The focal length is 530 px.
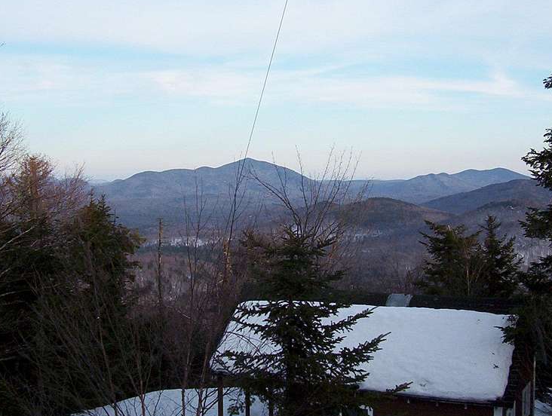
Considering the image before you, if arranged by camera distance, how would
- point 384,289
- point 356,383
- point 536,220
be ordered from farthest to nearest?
point 384,289 → point 536,220 → point 356,383

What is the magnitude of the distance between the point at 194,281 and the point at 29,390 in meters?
6.36

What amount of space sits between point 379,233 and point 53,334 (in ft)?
215

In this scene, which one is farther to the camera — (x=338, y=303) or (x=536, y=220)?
(x=536, y=220)

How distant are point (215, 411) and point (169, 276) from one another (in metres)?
7.82

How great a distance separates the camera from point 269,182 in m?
12.7

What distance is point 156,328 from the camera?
8557 mm

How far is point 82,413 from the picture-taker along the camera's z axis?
30.0 ft

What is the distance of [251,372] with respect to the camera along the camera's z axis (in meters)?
7.84

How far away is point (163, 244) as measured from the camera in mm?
8201

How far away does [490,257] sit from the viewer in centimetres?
2400

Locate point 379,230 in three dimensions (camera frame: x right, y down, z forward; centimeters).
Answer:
(1463, 314, 7397)

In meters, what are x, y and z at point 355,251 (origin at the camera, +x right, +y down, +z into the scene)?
(4.36, 2.37, 28.81)

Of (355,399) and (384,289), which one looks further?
(384,289)

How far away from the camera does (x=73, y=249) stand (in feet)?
43.9

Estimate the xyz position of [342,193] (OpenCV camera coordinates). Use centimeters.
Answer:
(232, -51, 1824)

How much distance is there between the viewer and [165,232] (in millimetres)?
8171

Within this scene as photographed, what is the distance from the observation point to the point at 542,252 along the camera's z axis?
71394 mm

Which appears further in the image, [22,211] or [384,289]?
[384,289]

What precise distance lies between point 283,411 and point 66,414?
6996 millimetres

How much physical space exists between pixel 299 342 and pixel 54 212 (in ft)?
33.6

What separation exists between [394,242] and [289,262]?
6108cm

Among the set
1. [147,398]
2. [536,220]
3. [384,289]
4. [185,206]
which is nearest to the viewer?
[185,206]
